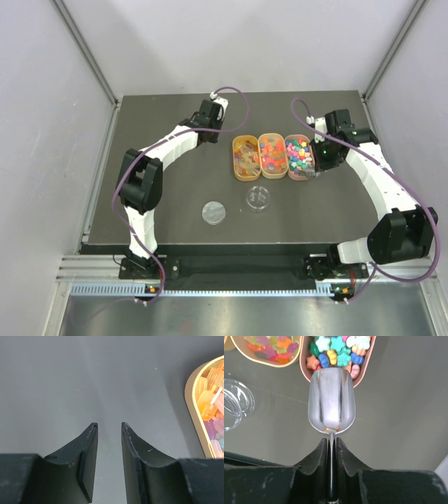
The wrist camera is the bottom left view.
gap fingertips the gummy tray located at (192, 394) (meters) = 0.094
